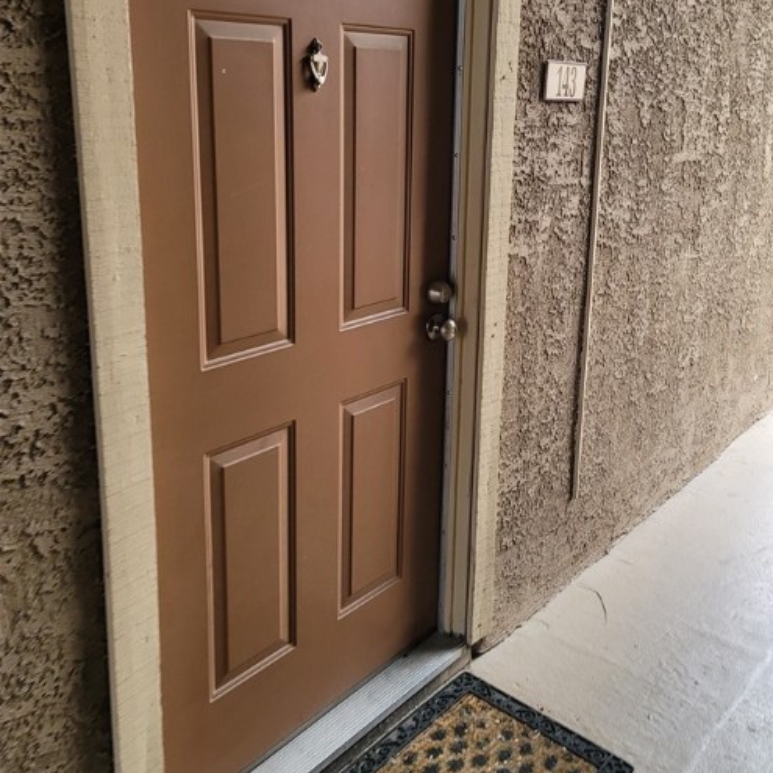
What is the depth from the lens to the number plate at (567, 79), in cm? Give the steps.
Edges: (543, 81), (586, 81)
Physical size across the line of sight ≈ 11.1 cm
Size in pixels = 586 - 543 = 43 px
Focal length ≈ 870 px
Depth = focal length * physical size / size in pixels = 870 * 11.1 / 43 = 224.6 cm
